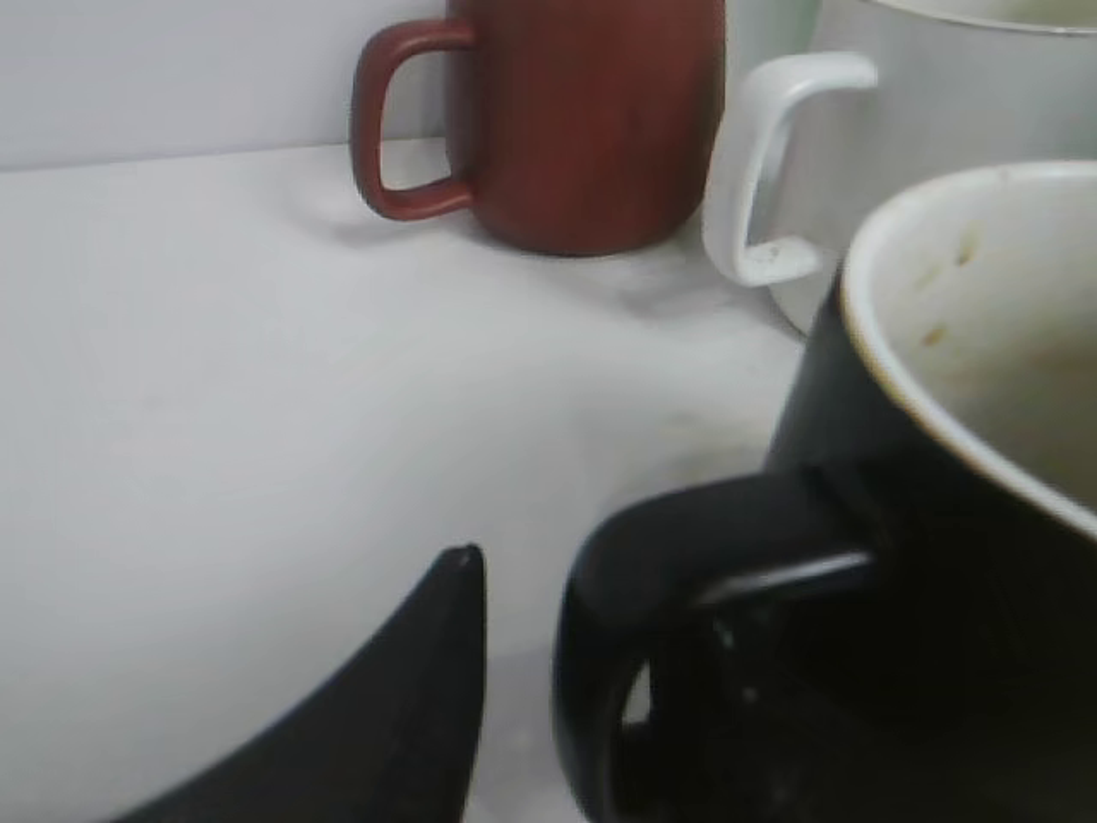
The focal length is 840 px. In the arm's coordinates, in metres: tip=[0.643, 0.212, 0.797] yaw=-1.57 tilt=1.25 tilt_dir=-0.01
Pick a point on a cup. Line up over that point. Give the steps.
Cup: at (959, 515)
Where the gripper would land: (559, 752)
Gap right in the picture ≈ 0.033 m
Gap up in the picture ≈ -0.017 m (measured in the arm's xy plane; from this camera angle, the point appears above the landing spot)
Picture right, in the arm's axes = (cos(yaw), sin(yaw)) = (cos(-1.57), sin(-1.57)) = (0.001, -1.000)
Picture up, in the arm's axes = (-sin(yaw), cos(yaw)) = (1.000, 0.001)
Move = gap right × picture right + gap up × picture up = 0.033 × (0.001, -1.000) + (-0.017) × (1.000, 0.001) = (-0.017, -0.033) m
Target = tip + move = (0.643, 0.212) + (-0.017, -0.033) = (0.626, 0.179) m
Distance to move = √((-0.017)² + (-0.033)²) = 0.037 m
Lined up before moving (within 0.02 m)? 0.037 ≥ 0.02, so no
